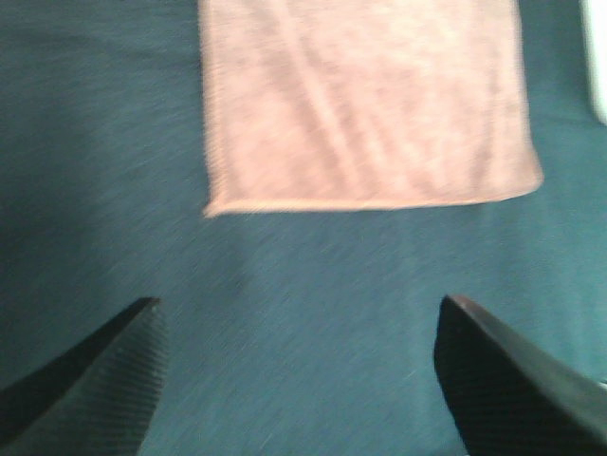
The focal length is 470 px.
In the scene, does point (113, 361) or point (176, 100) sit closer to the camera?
point (113, 361)

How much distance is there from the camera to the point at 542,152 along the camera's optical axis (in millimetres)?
469

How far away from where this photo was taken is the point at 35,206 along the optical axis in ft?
0.666

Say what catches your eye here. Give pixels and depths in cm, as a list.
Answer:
- towel (365, 100): 32.7 cm

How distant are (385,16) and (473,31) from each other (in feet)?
0.368

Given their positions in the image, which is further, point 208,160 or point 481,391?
point 208,160

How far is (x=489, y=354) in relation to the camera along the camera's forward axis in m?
0.092

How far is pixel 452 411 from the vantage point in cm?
11.1

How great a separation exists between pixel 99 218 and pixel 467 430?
0.178 m

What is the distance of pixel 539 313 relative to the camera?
43.9 cm

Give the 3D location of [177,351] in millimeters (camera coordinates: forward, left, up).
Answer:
(233, 61, -71)

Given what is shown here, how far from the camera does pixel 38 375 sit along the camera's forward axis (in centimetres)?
8.1

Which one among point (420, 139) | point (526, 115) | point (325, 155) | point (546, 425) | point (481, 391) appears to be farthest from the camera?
point (526, 115)

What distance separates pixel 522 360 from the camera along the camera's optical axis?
86 mm

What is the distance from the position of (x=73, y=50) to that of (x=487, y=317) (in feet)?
0.686

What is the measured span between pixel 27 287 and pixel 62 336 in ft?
0.085

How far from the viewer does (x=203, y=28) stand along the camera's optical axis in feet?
0.849

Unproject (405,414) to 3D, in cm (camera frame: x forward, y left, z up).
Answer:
(32.4, -7.1, -14.2)
